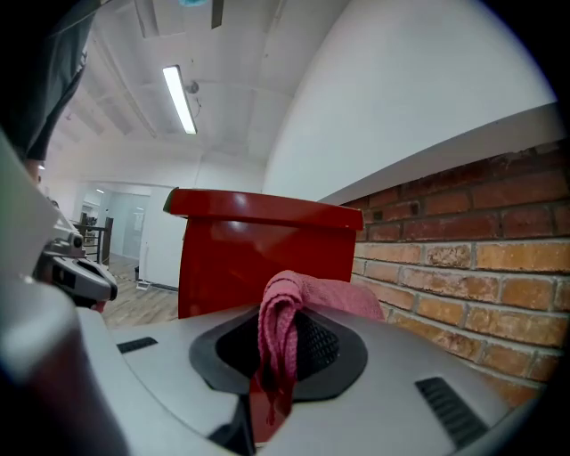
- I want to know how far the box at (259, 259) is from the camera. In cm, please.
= 11.8
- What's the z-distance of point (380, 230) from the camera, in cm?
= 35.8
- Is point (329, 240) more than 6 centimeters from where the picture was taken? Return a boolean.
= True
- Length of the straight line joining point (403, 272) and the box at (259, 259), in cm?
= 36.9
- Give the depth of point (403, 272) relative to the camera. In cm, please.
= 26.5
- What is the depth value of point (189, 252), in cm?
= 10.4
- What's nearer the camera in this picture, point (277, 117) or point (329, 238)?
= point (329, 238)
